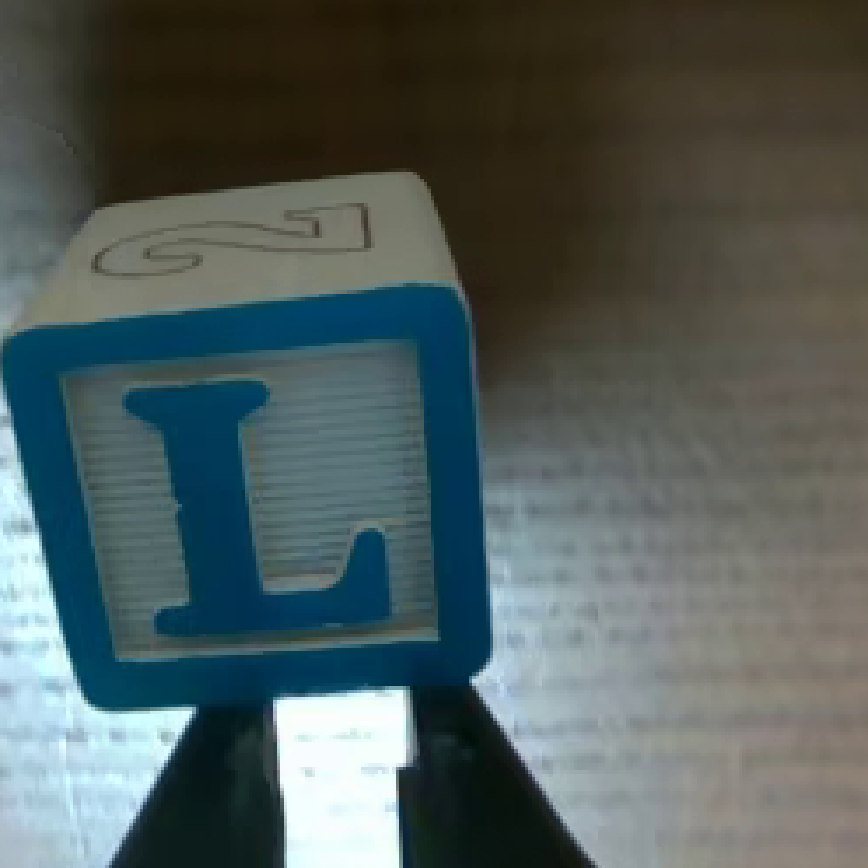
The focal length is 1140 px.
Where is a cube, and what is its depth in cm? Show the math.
Location: (236, 358)
Edges: (22, 461), (479, 423)
Apparent size = √((479 - 22)² + (461 - 423)²) = 459 px
Physical size ≈ 3.0 cm
Distance = focal length × physical size / apparent size = 1140 × 3.0 / 459 = 7.5 cm
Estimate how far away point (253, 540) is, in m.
0.076
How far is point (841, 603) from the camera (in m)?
0.112
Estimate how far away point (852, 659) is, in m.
0.115
